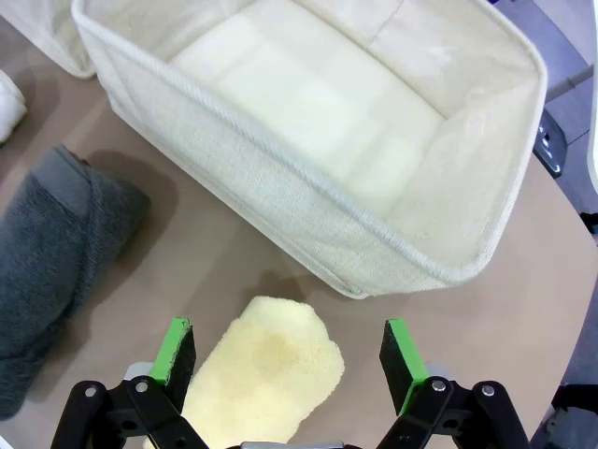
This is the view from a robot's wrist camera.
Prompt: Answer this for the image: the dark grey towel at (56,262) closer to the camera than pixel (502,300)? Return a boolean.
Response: True

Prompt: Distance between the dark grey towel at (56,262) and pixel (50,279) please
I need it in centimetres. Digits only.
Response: 1.2

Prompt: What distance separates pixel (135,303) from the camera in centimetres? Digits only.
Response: 23.4

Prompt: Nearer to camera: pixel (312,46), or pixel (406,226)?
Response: pixel (406,226)

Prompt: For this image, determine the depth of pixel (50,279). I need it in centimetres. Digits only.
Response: 16.9

